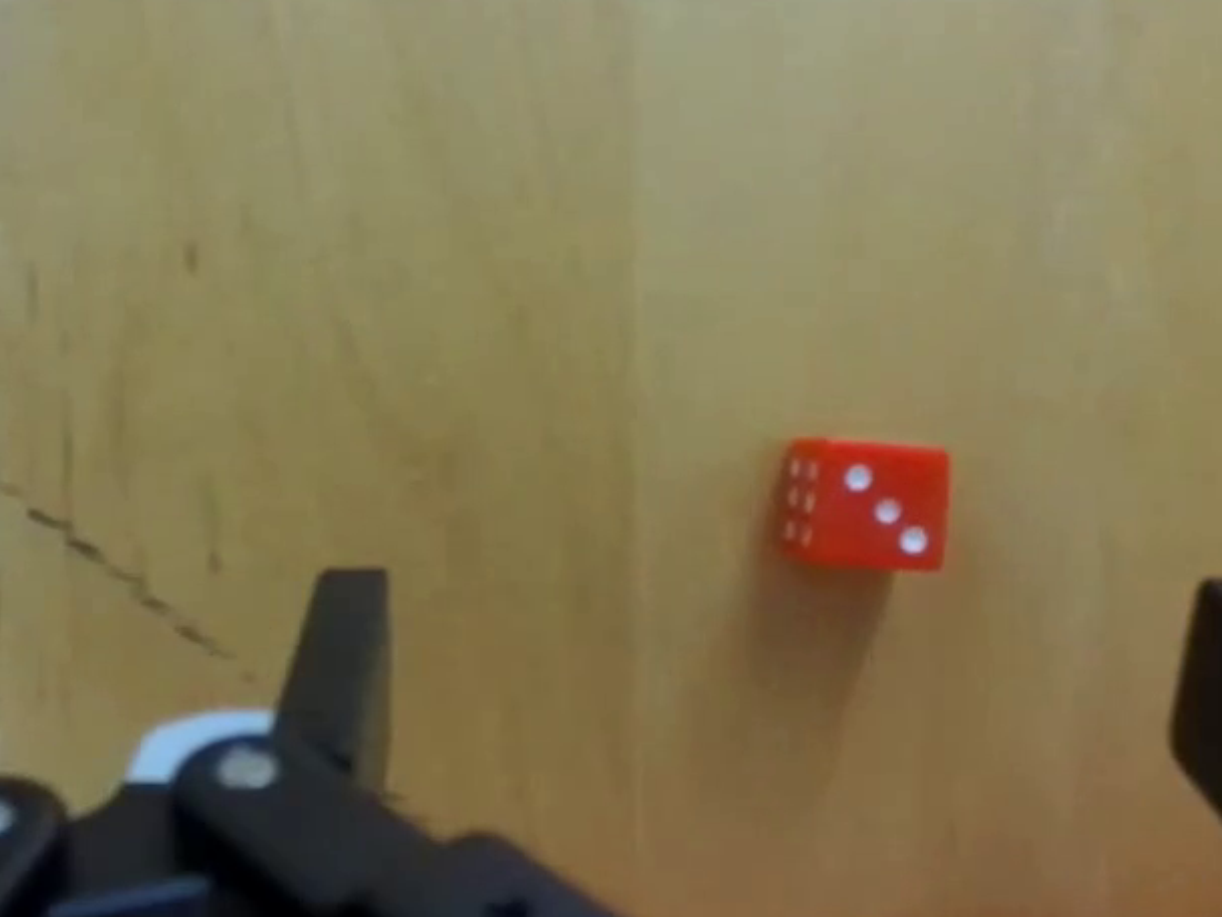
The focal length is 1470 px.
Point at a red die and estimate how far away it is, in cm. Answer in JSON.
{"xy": [865, 491], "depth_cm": 17.5}
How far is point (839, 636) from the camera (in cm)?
18.9
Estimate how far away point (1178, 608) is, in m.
0.193
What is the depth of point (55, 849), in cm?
10.4
